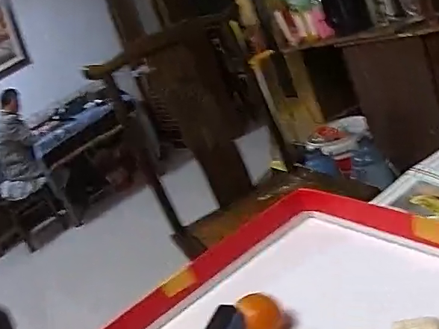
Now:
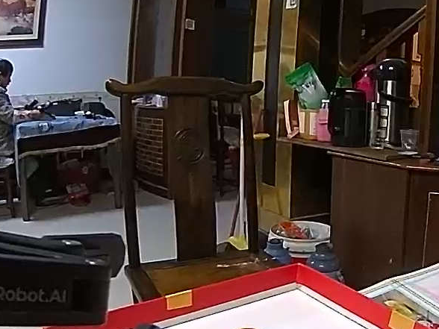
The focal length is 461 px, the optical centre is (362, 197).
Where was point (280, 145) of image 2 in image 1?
[288, 56]
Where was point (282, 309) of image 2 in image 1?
[292, 251]
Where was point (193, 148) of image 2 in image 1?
[193, 95]
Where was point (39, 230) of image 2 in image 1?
[91, 232]
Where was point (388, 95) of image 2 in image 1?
out of view
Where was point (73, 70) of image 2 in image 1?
[70, 68]
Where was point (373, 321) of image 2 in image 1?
[400, 232]
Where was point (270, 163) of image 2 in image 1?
[286, 75]
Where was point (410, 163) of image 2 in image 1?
[420, 28]
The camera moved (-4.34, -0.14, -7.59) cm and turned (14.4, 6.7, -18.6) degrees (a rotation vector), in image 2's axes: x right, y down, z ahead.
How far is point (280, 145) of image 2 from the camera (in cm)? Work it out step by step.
Match in image 1: (288, 56)
Lens distortion: too large to triangulate
Depth by eye ≈ 225.9 cm
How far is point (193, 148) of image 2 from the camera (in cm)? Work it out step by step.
Match in image 1: (193, 95)
Lens distortion: too large to triangulate
Depth by eye ≈ 118.4 cm
